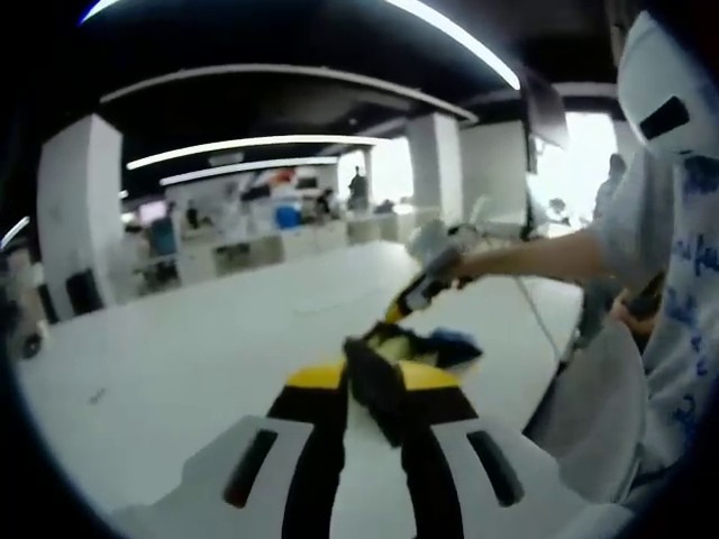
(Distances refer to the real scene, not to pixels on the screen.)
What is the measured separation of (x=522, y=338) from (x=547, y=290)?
0.322 meters

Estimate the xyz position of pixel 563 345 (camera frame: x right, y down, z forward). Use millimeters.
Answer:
(431, 180, 375)

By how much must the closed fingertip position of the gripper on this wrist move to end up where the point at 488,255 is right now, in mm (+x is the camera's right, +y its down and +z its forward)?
(184, -63, 209)

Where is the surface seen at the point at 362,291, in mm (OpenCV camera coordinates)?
(-21, 90, 776)

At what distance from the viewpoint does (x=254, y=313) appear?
0.651m

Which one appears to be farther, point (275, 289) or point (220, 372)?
point (275, 289)

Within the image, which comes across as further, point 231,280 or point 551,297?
point 231,280

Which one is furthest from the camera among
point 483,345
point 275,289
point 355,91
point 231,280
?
point 355,91

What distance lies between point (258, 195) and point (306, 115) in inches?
120.34

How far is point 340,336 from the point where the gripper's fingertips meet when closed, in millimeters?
433

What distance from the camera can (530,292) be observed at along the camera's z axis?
0.631 metres

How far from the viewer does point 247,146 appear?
5.098 m

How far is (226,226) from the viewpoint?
2.115 metres

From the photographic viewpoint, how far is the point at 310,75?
2.374 meters

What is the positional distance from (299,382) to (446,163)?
4.939 metres

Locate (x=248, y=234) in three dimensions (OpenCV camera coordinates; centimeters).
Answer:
(-127.5, -31.5, 231.2)

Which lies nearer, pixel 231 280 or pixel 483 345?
pixel 483 345

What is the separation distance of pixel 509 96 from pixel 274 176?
6.057m

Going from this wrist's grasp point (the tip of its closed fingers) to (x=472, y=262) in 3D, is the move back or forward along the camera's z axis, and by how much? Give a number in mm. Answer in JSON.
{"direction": "forward", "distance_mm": 221}

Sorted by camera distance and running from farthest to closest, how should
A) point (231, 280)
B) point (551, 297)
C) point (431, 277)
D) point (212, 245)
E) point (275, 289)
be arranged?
point (212, 245) > point (231, 280) > point (275, 289) > point (551, 297) > point (431, 277)

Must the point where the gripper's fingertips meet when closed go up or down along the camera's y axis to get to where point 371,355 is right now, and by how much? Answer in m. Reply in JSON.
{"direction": "down", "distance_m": 0.100}

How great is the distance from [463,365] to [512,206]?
517.2cm

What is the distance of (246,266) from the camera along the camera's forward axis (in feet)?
14.059

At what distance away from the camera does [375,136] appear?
5355 mm

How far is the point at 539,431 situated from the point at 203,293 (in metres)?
1.108

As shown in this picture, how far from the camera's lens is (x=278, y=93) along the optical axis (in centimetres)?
268.4

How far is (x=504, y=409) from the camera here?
0.911 feet
